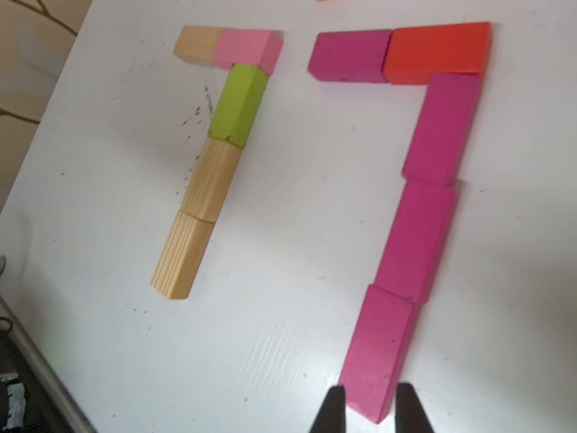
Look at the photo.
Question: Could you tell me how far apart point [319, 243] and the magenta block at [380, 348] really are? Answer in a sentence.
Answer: distance from point [319, 243] to the magenta block at [380, 348] is roughly 7.6 centimetres

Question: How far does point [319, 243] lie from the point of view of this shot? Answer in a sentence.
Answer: Measured from the camera, point [319, 243] is 22.0 centimetres away.

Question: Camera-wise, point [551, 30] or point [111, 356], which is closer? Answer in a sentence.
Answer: Of the two, point [551, 30] and point [111, 356], the one nearest the camera is point [551, 30].

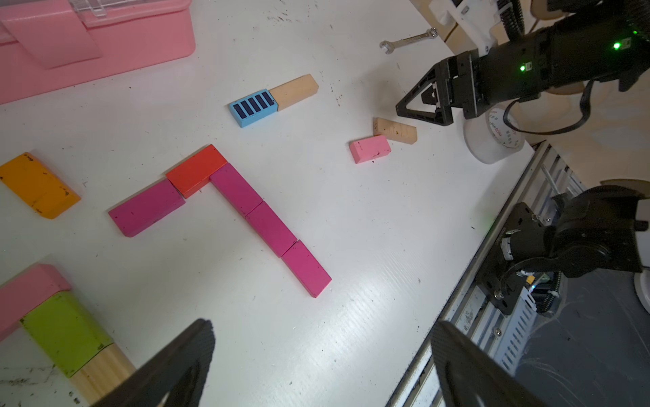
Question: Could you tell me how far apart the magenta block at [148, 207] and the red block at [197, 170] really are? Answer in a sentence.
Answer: distance from the magenta block at [148, 207] to the red block at [197, 170] is roughly 5.8 centimetres

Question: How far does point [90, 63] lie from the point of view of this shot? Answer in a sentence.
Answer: Measured from the camera, point [90, 63] is 24.1 centimetres away.

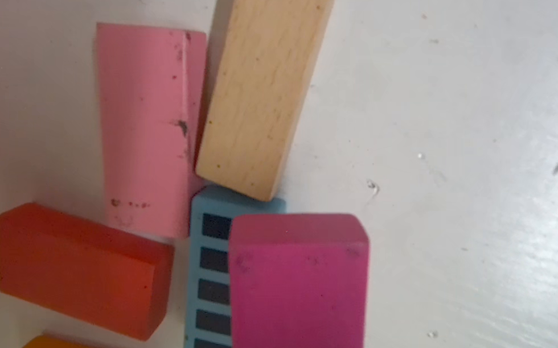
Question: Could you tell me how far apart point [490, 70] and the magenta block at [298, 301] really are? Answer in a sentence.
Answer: distance from point [490, 70] to the magenta block at [298, 301] is roughly 8.0 centimetres

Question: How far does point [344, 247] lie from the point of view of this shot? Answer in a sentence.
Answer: Measured from the camera, point [344, 247] is 7.2 centimetres away.

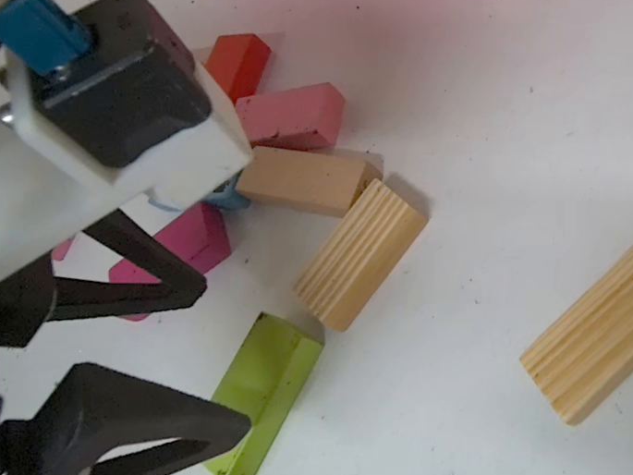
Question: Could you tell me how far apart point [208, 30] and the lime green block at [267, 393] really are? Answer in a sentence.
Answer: distance from point [208, 30] to the lime green block at [267, 393] is roughly 24.4 centimetres

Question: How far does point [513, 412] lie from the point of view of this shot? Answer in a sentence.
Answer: Measured from the camera, point [513, 412] is 23.2 centimetres away.

